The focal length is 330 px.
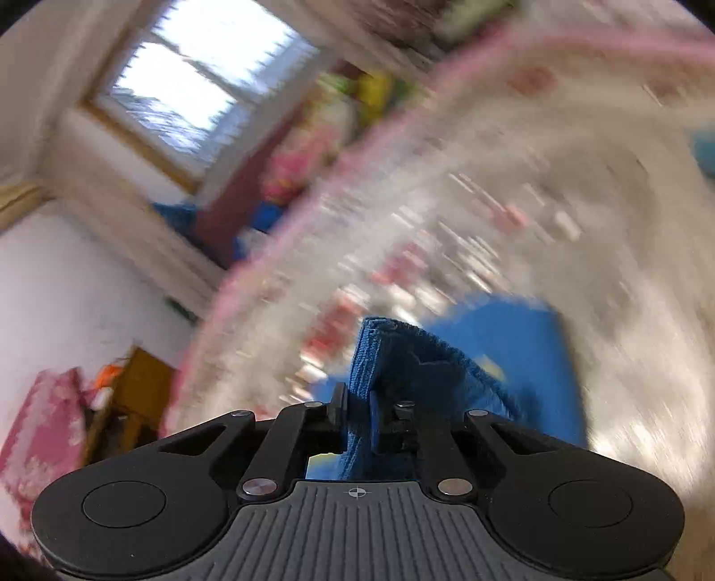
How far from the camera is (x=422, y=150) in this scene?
1.920 ft

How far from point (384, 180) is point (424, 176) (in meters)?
0.135

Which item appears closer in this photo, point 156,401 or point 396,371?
point 396,371

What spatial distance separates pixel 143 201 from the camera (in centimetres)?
197.7

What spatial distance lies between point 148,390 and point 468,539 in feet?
5.352

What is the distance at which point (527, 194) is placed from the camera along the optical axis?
309 mm

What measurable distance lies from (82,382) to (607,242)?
79.24 inches

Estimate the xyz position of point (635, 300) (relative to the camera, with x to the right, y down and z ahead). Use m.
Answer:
(0.179, -0.006, 0.162)

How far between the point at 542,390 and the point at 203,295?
2352mm

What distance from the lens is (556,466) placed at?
0.056 m

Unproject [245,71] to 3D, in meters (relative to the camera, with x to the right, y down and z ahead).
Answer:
(-0.786, -1.654, 1.788)

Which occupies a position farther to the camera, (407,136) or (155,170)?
(155,170)

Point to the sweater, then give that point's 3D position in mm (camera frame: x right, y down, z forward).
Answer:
(501, 340), at (101, 22, 221)

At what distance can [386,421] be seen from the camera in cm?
9.5

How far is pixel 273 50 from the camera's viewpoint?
1714 millimetres

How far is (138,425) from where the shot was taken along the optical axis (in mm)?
1154

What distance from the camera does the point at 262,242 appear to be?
170.1 centimetres
